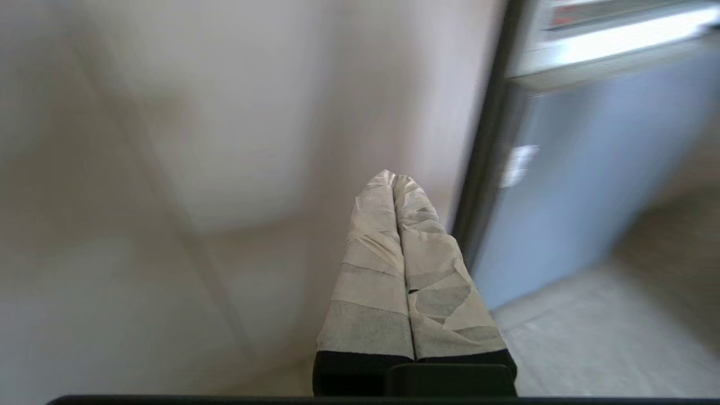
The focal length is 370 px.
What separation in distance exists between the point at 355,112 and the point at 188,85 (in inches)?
8.93

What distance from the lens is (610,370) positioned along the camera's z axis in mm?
1028

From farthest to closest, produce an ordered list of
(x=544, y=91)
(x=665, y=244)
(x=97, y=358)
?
1. (x=665, y=244)
2. (x=97, y=358)
3. (x=544, y=91)

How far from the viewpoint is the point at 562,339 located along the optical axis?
1.092 meters

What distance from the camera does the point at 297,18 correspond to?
0.430 metres

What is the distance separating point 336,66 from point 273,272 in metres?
0.419

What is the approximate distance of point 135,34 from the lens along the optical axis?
0.380m

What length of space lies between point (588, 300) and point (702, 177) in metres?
0.699

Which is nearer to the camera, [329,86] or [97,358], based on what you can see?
[329,86]

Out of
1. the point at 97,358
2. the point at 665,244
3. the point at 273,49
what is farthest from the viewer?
the point at 665,244

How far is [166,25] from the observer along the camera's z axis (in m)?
0.385

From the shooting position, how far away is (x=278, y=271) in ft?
2.411

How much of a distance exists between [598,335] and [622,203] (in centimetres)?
41.2

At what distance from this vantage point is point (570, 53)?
62.4 cm

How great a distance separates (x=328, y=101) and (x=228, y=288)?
41.2 cm

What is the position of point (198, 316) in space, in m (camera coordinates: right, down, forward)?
(-0.317, 0.221, 0.732)

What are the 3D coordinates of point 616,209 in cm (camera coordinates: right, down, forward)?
(70.0, 1.1, 99.1)

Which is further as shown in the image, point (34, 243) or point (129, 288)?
point (129, 288)

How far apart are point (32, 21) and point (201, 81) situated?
0.150 metres

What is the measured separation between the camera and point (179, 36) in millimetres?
396

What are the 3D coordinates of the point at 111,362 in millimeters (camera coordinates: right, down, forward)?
(-480, 306, 716)

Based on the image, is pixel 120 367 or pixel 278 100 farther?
pixel 120 367

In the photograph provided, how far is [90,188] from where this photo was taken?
0.472 meters
